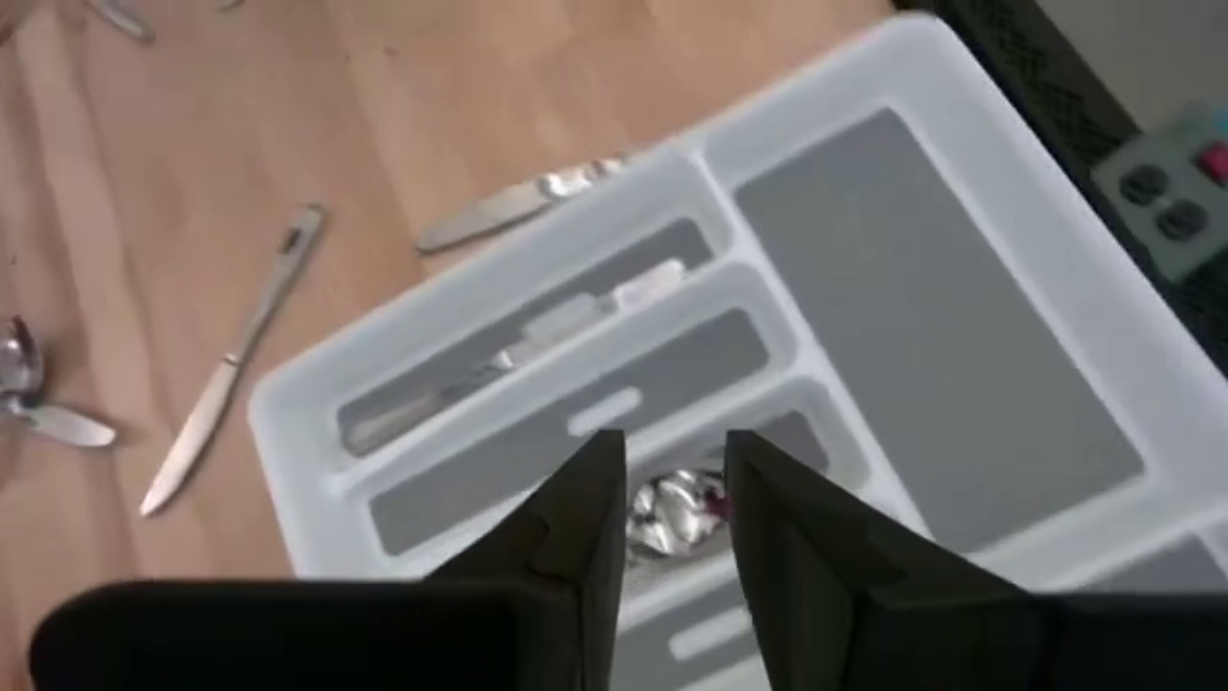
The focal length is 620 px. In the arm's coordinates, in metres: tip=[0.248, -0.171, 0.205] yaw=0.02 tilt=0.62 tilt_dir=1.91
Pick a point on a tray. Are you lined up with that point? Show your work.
Tray: at (921, 269)
Where the gripper would land, going straight down: (723, 480)
Gap right in the picture ~ 0.098 m
Gap up in the picture ~ 0.101 m
Picture right, in the arm's axes = (cos(yaw), sin(yaw)) = (cos(0.02), sin(0.02)) = (1.000, 0.020)
Picture up, in the arm's axes = (-sin(yaw), cos(yaw)) = (-0.020, 1.000)
Move = gap right * picture right + gap up * picture up = 0.098 * (1.000, 0.020) + 0.101 * (-0.020, 1.000) = (0.096, 0.103) m
New position = tip + move = (0.248, -0.171) + (0.096, 0.103) = (0.344, -0.068) m
Distance to move = sqrt(0.096**2 + 0.103**2) = 0.141 m
Lined up (within 0.02 m)? 0.141 >= 0.02, so no
